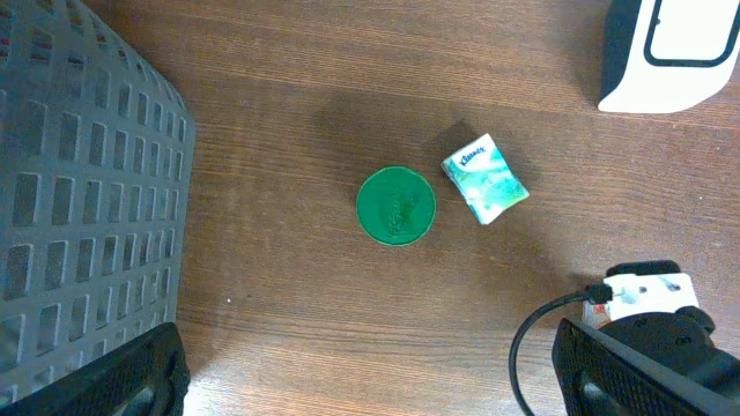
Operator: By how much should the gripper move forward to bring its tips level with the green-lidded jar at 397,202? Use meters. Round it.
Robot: Close to 0.21 meters.
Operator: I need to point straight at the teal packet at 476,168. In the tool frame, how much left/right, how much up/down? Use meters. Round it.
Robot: It's 0.10 meters right and 0.05 meters down in the gripper's frame.
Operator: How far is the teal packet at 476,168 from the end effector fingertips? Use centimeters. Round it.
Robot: Approximately 29 centimeters.
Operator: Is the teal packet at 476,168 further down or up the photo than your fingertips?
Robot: In the photo, the teal packet at 476,168 appears further up.
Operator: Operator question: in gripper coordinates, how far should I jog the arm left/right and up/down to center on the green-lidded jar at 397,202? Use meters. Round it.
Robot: Move 0.02 meters right and 0.06 meters down.
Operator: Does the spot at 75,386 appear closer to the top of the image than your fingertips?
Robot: No.
